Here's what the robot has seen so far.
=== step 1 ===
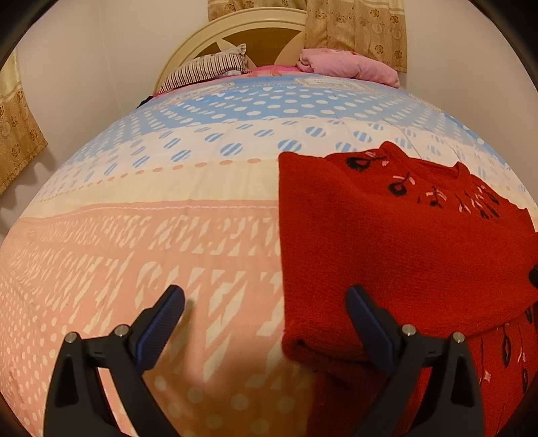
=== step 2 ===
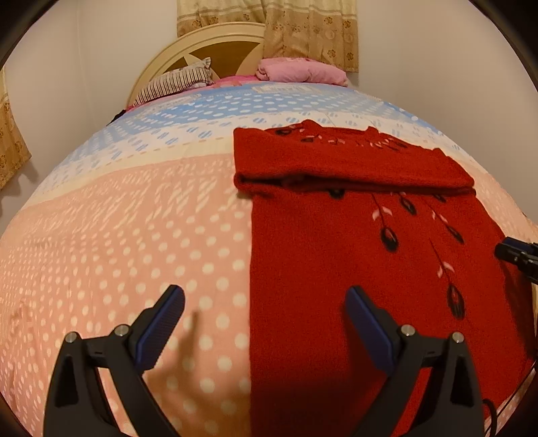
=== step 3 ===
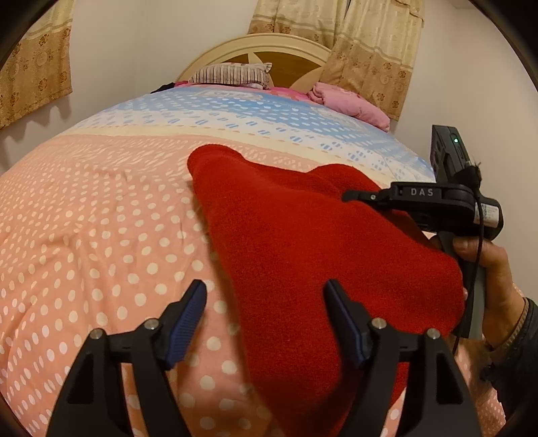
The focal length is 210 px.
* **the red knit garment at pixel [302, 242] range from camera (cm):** 12.3
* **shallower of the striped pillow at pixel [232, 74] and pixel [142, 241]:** pixel [142, 241]
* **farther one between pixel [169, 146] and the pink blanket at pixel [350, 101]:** pink blanket at pixel [350, 101]
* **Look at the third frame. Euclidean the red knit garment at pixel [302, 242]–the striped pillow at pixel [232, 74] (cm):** 158.4
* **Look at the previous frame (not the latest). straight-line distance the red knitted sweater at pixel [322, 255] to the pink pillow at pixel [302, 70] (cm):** 129.7
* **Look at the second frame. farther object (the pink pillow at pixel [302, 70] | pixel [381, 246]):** pink pillow at pixel [302, 70]
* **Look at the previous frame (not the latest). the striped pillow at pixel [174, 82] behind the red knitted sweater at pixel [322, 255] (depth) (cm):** 93.7
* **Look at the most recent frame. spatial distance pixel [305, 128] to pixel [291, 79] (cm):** 128.6
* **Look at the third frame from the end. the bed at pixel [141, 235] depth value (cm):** 16.6
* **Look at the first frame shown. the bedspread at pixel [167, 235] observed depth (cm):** 16.3
